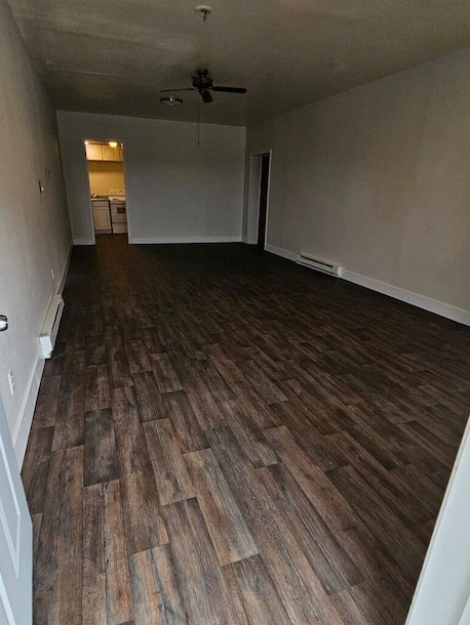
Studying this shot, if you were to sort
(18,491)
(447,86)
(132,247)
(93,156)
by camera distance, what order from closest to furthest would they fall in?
(18,491)
(447,86)
(132,247)
(93,156)

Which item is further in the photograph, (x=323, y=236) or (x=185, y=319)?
(x=323, y=236)

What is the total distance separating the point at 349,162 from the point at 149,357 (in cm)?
395

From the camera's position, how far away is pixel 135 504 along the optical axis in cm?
157

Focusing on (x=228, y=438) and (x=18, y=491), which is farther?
(x=228, y=438)

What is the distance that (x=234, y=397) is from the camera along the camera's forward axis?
240 centimetres

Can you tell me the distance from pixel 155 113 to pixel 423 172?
494 centimetres

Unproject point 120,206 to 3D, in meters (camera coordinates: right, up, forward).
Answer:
(-3.05, 2.80, 9.90)

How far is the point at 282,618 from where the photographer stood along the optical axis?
1162 mm

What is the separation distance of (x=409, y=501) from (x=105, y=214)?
9898 millimetres

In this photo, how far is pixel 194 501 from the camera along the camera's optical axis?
5.22 feet

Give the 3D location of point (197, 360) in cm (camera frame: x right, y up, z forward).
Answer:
(-30, -38, 290)

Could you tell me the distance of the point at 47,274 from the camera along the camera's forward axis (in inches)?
142

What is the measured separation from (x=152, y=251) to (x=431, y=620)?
7.07 m

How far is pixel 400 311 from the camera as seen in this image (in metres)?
4.18

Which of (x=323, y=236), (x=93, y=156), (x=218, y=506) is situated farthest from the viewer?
(x=93, y=156)

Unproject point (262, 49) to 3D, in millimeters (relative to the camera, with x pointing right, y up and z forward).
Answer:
(267, 2602, 3757)

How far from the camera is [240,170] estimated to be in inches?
326

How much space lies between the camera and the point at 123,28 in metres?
3.30

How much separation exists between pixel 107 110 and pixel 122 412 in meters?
6.41

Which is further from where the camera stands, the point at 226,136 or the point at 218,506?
the point at 226,136

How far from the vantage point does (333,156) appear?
5.43 m

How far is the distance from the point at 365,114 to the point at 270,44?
1771 mm
